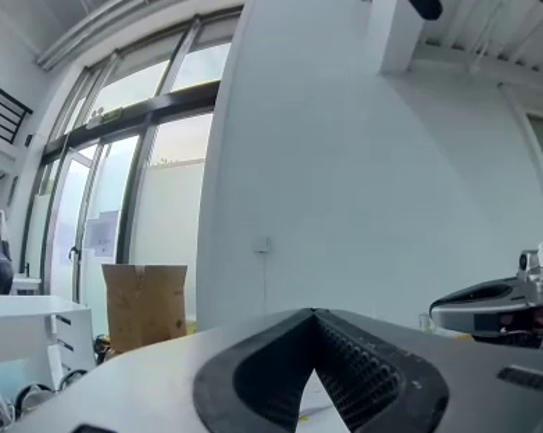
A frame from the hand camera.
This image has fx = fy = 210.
What's the depth of the point at (139, 164) in this frame? 181.4 centimeters.
When you look at this photo, can you tell me which of the two, the point at (403, 88) or the point at (352, 267), is positioned farther away from the camera that took it? The point at (403, 88).
how far away is the point at (115, 215) from the camera in this shot 177.7 centimeters.
Between the point at (115, 215) and the point at (139, 164), what's the distance? 51.7 centimeters.
